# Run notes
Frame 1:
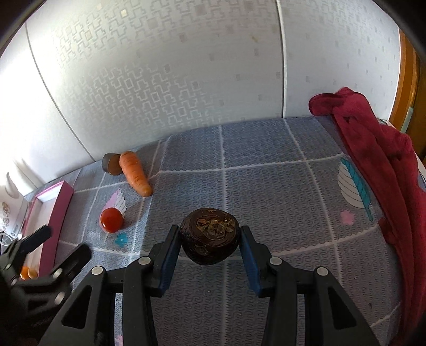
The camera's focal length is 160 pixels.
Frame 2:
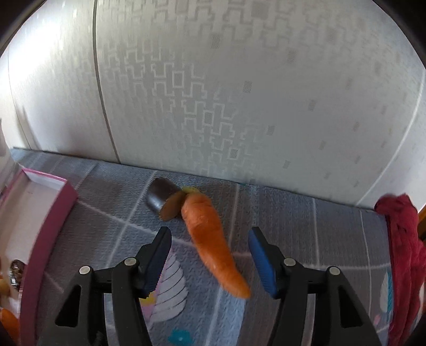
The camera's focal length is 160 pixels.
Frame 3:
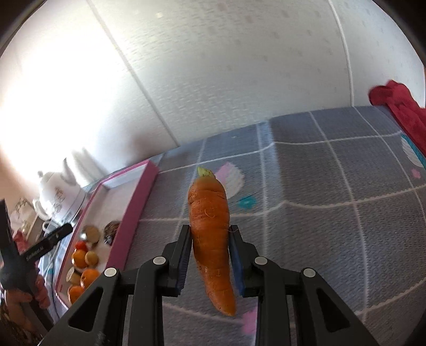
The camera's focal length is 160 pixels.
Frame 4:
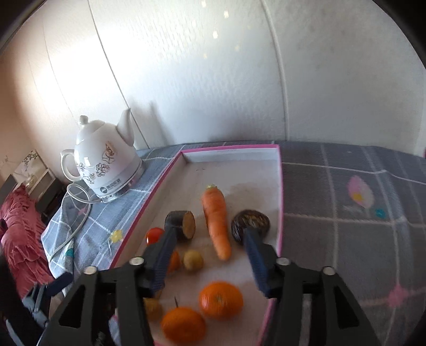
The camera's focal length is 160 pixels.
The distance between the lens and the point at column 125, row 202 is 297 mm.
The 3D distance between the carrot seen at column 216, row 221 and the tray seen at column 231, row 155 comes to 143 mm.
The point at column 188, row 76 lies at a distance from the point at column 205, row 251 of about 317 mm.
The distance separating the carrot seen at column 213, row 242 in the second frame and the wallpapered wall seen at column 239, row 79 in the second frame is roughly 137 mm.
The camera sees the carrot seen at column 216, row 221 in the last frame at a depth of 182 mm.
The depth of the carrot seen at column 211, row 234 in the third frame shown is 101 mm.
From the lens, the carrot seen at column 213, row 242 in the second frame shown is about 121 mm away.
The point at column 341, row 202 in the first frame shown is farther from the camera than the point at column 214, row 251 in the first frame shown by 35 mm.
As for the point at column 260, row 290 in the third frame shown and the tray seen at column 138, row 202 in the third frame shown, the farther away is the tray seen at column 138, row 202 in the third frame shown.
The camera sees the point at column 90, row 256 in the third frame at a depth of 191 mm.
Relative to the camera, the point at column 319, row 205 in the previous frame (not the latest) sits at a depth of 131 mm.
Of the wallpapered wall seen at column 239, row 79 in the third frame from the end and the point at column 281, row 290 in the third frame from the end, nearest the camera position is the point at column 281, row 290 in the third frame from the end.
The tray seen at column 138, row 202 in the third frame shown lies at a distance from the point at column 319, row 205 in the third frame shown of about 240 mm.
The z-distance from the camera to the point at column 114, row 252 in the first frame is 153 mm.
